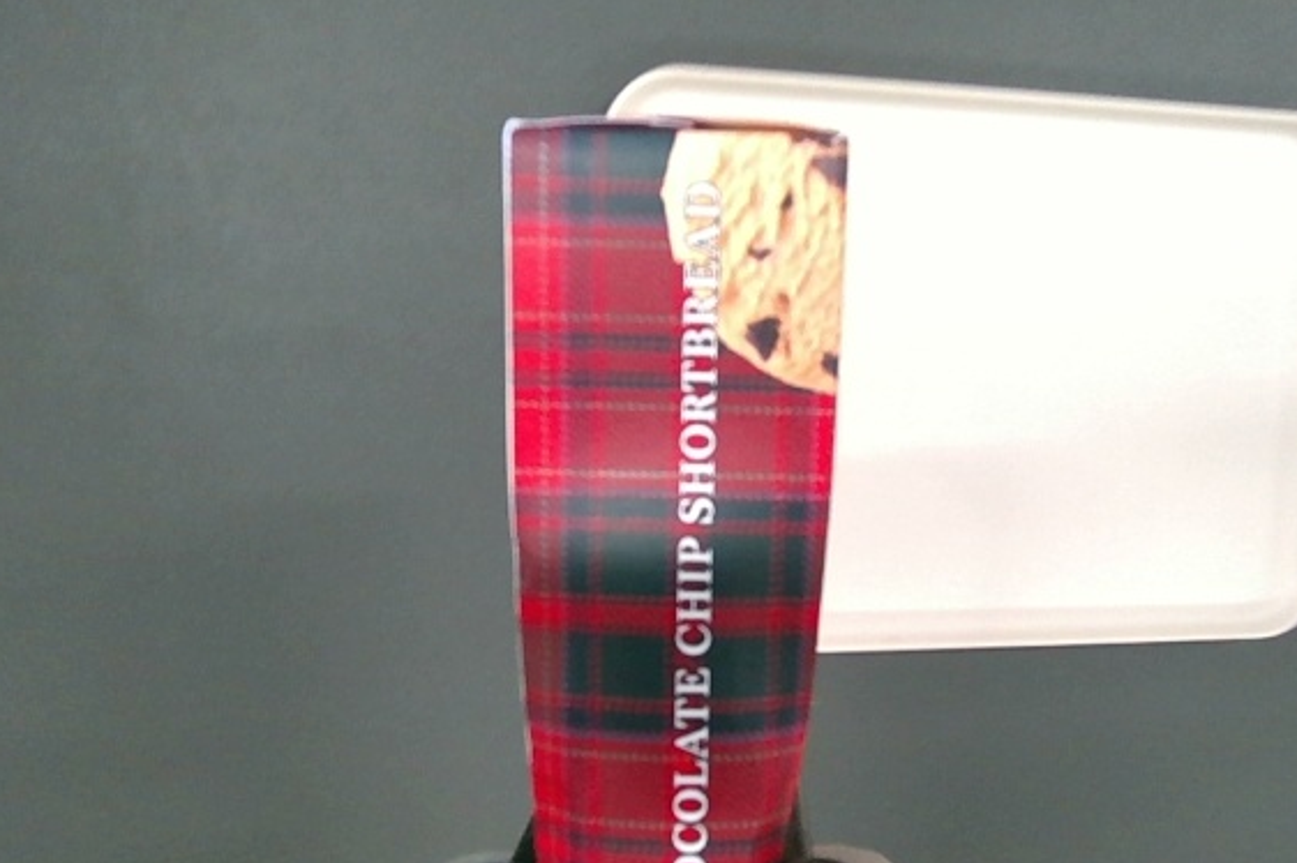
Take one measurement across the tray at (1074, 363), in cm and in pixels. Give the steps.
True size ≈ 26.9 cm
Edges: (949, 647), (993, 88)
Apparent size = √((993 − 949)² + (647 − 88)²) = 561 px
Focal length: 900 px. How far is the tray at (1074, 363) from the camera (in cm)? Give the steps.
Depth = focal length × true size ÷ apparent size = 900 × 26.9 ÷ 561 = 43.2 cm
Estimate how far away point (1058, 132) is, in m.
0.427
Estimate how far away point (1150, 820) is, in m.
0.478
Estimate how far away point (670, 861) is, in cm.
11.3
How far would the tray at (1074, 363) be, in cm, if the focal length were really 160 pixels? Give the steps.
Depth = focal length × true size ÷ apparent size = 160 × 26.9 ÷ 561 = 7.7 cm
